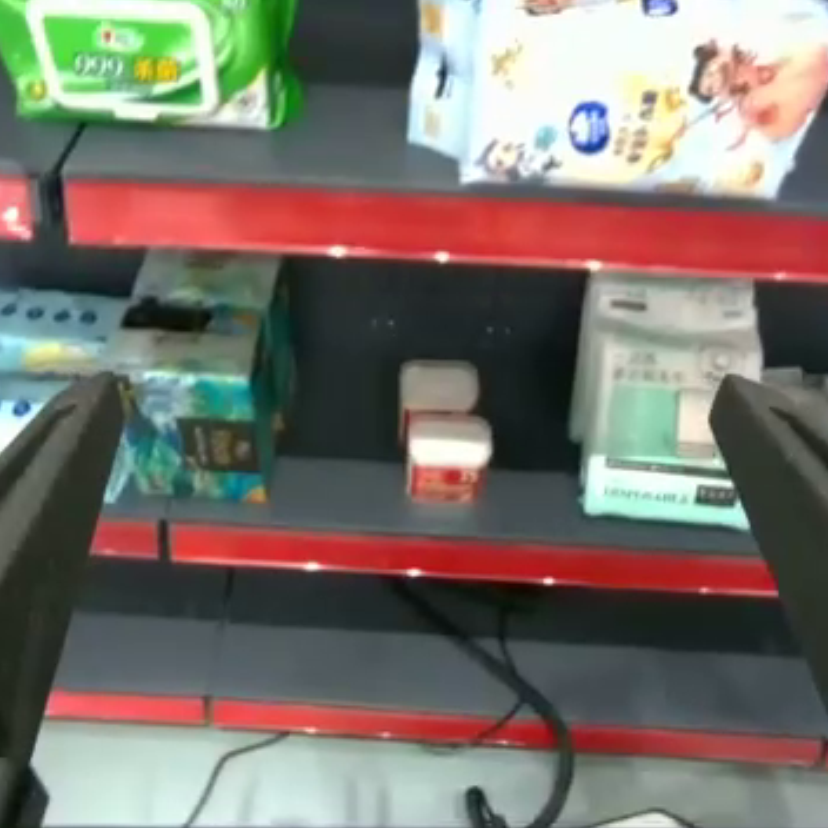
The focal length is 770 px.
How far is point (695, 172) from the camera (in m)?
0.478
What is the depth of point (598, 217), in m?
0.487
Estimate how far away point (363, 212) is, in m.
0.492
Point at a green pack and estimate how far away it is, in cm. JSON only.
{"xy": [154, 57], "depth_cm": 48.6}
